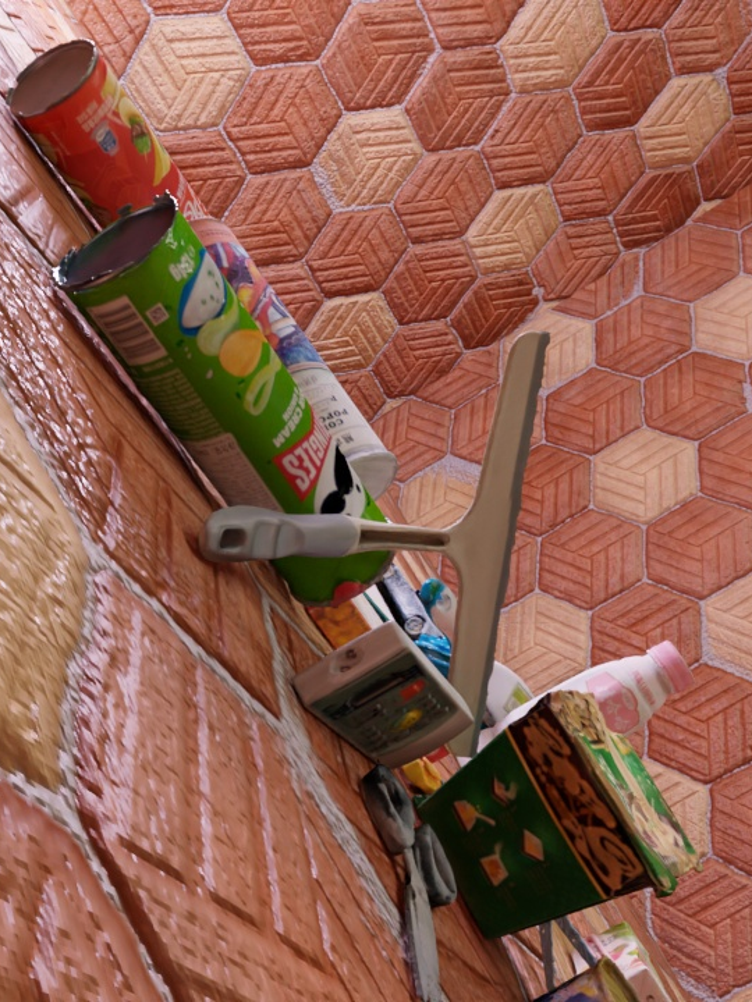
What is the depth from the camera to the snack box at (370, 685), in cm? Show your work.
Edges: (340, 646), (423, 757)
True span across the line of sight ≈ 8.8 cm
Span in the image = √((423 - 340)² + (757 - 646)²) = 139 px
Focal length ≈ 1280 px
Depth = focal length · true span / span in the image = 1280 · 8.8 / 139 = 81.0 cm
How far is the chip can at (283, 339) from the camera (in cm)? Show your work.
Edges: (200, 217), (389, 486)
True span across the line of sight ≈ 21.0 cm
Span in the image = √((389 - 200)² + (486 - 217)²) = 329 px
Depth = focal length · true span / span in the image = 1280 · 21.0 / 329 = 81.7 cm
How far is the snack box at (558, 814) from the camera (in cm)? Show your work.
Edges: (545, 694), (664, 895)
True span across the line of sight ≈ 12.8 cm
Span in the image = √((664 - 545)² + (895 - 694)²) = 234 px
Depth = focal length · true span / span in the image = 1280 · 12.8 / 234 = 70.0 cm
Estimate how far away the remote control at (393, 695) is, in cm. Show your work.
Edges: (338, 648), (426, 755)
True span across the line of sight ≈ 6.8 cm
Span in the image = √((426 - 338)² + (755 - 648)²) = 139 px
Depth = focal length · true span / span in the image = 1280 · 6.8 / 139 = 62.6 cm
